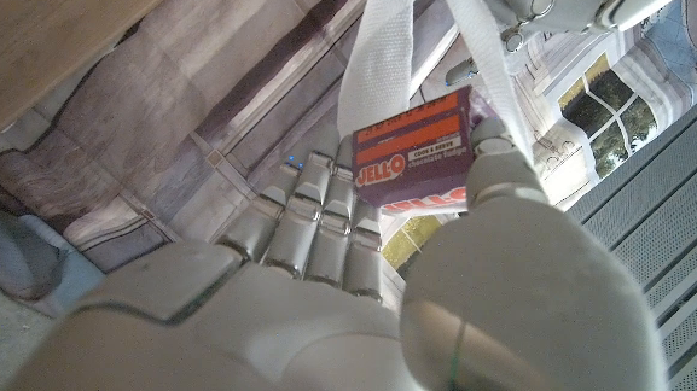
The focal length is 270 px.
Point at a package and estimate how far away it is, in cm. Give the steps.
Location: (416, 162)
Edges: (408, 111), (449, 211)
Size in the image = √((449 − 408)² + (211 − 111)²) = 108 px
Real size ≈ 4.6 cm
Distance from the camera = focal length × real size / size in the image = 270 × 4.6 / 108 = 11.5 cm
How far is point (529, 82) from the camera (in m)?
0.618
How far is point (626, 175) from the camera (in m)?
1.450
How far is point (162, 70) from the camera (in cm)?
47.7
